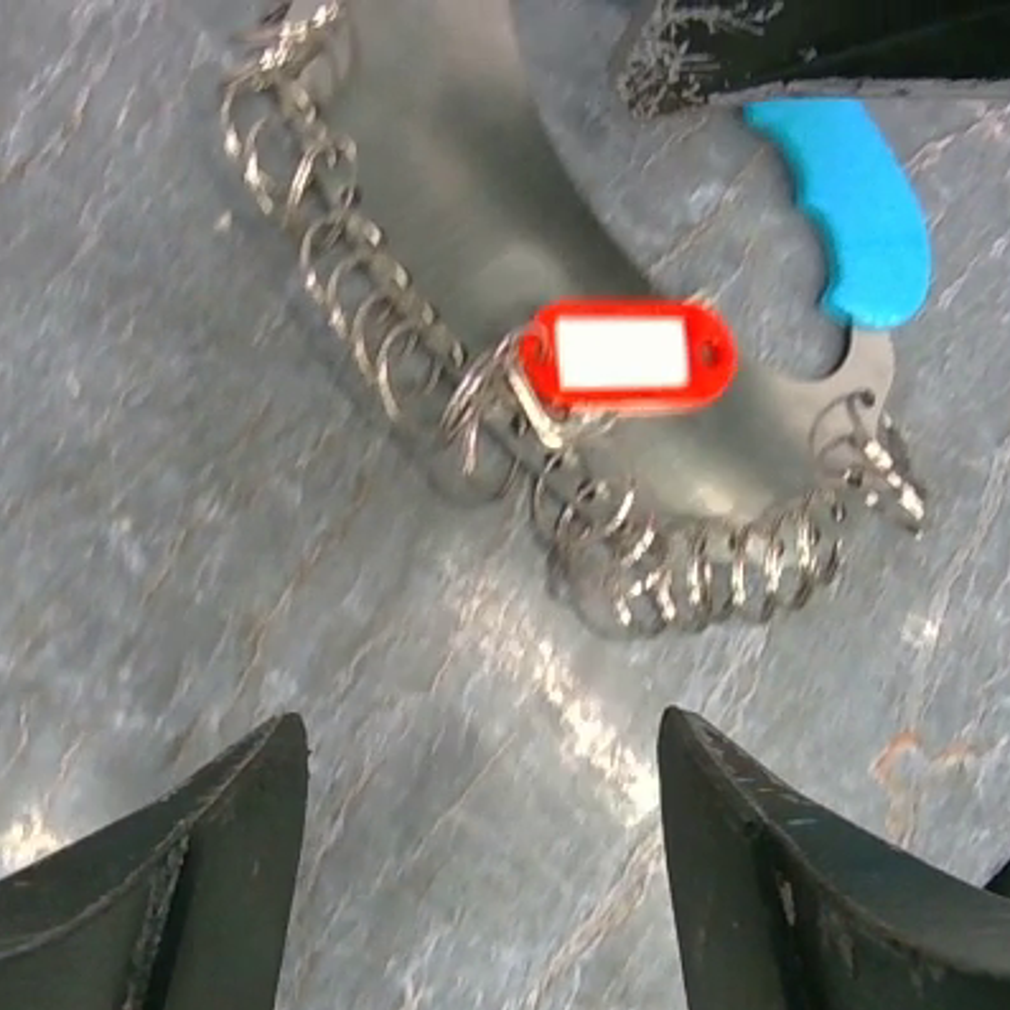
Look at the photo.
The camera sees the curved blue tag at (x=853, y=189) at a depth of 0.230m.
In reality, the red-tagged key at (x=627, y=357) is 0.024m wide.
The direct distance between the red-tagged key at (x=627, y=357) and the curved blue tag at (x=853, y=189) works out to 0.075m.
